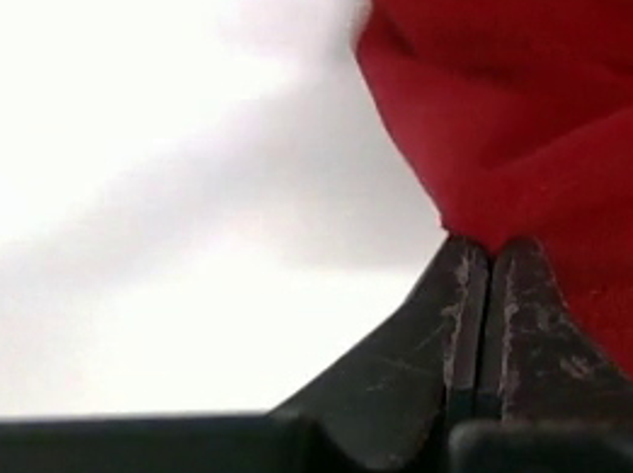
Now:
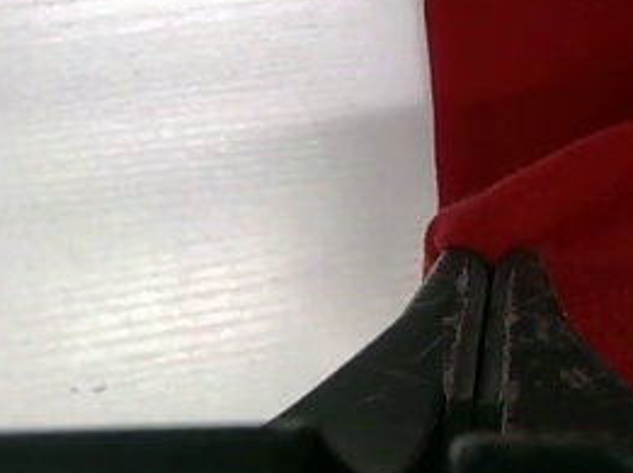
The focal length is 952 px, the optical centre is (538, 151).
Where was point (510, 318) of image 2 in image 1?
on the gripper
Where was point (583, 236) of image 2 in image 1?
moved
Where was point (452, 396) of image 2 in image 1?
on the gripper
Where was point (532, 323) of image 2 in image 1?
on the gripper
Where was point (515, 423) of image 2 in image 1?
on the gripper
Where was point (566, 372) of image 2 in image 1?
on the gripper
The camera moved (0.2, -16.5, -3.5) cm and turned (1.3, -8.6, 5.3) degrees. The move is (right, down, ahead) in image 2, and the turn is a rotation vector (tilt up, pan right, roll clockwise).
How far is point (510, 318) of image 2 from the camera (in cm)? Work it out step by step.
In image 1: it moves with the camera, so can't triangulate
Estimated depth ≈ 10.6 cm
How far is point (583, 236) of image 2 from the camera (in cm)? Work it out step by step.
In image 1: it moved, so can't triangulate
Estimated depth ≈ 15.8 cm
